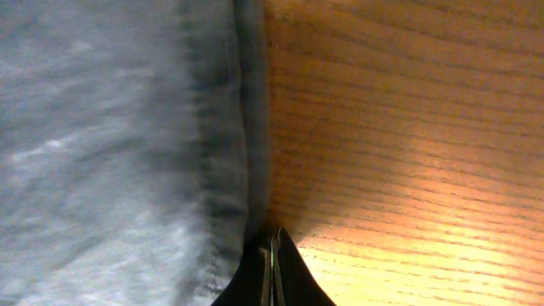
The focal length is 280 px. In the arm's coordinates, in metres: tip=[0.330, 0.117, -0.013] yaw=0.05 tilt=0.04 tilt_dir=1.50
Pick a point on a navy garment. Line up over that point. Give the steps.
Navy garment: at (134, 132)
Spot straight below the gripper: (268, 249)
Error right in the image ≈ -0.039 m
Error up in the image ≈ 0.044 m
Image right, in the arm's axes = (cos(yaw), sin(yaw)) = (cos(0.05), sin(0.05)) = (0.999, 0.050)
Image up, in the arm's axes = (-sin(yaw), cos(yaw)) = (-0.050, 0.999)
Move = error right × image right + error up × image up = -0.039 × (0.999, 0.050) + 0.044 × (-0.050, 0.999) = (-0.041, 0.042) m
Goal = tip + move = (0.330, 0.117) + (-0.041, 0.042) = (0.289, 0.159) m
Distance to move = √((-0.041)² + 0.042²) = 0.059 m
Lined up before moving (within 0.02 m)? 0.059 ≥ 0.02, so no
